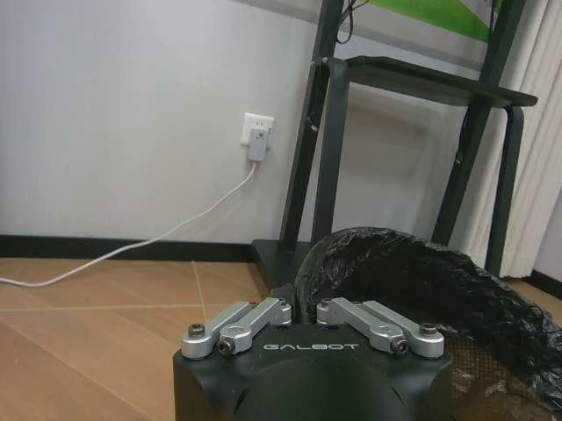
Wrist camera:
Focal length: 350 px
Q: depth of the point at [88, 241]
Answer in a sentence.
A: The camera sees the point at [88, 241] at a depth of 88 cm.
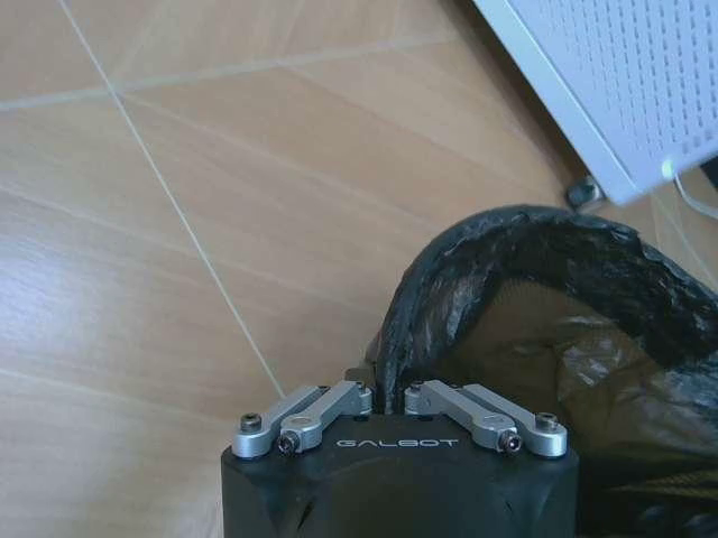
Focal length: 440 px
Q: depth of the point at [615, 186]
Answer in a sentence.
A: The camera sees the point at [615, 186] at a depth of 66 cm.
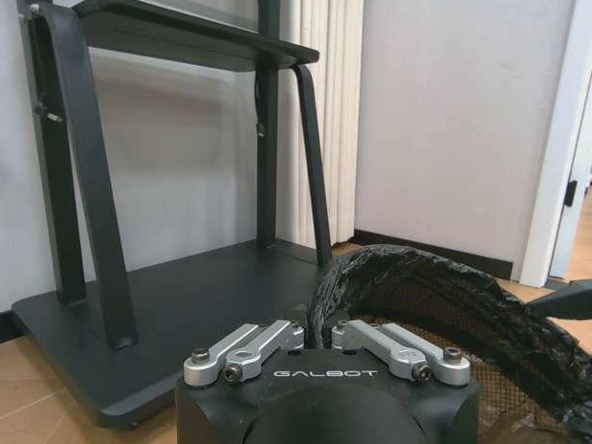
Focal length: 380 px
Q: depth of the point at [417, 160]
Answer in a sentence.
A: The camera sees the point at [417, 160] at a depth of 126 cm.
